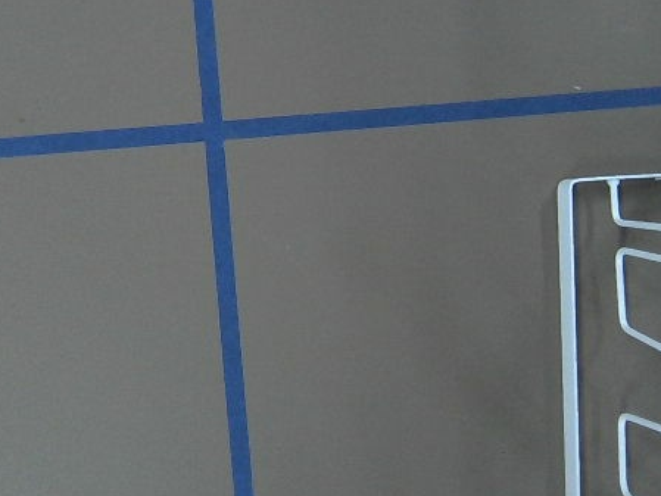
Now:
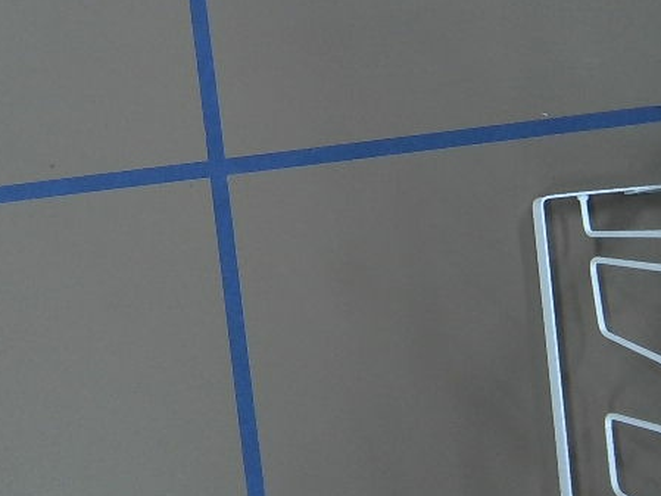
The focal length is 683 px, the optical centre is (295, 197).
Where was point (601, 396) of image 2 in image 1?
[614, 394]
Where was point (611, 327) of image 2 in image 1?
[632, 323]
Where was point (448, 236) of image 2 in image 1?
[465, 218]
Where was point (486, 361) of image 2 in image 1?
[498, 354]
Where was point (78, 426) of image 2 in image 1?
[48, 413]
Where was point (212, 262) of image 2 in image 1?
[204, 237]
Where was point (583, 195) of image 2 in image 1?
[614, 179]
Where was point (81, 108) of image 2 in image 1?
[57, 54]
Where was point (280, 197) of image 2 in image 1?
[283, 168]
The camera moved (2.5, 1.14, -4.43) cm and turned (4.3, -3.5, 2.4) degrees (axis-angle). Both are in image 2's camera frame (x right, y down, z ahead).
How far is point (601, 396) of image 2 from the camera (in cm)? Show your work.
Same point in image 1: (614, 394)
Lens distortion: small
With the camera's turn undone = (614, 394) rotated by (-4.3, 3.5, -2.4) degrees = (685, 443)
Shift in x = 685 − 601 = 84 px
Pixels from centre = 685 − 295 = 390 px
Depth = (focal length × move right − pixels from centre × move ahead) ÷ shift = (683 × 2.5 − 390 × (-4.43)) ÷ 84 = (1707.5 − (-1727.7)) ÷ 84 = 3435.2 ÷ 84 = 40.9 cm
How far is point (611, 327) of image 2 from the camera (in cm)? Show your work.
Same point in image 1: (632, 323)
Lens distortion: small
With the camera's turn undone = (632, 323) rotated by (-4.3, 3.5, -2.4) degrees = (698, 366)
Shift in x = 698 − 611 = 87 px
Pixels from centre = 698 − 295 = 403 px
Depth = (focal length × move right − pixels from centre × move ahead) ÷ shift = (683 × 2.5 − 403 × (-4.43)) ÷ 87 = (1707.5 − (-1785.29)) ÷ 87 = 3492.79 ÷ 87 = 40.1 cm
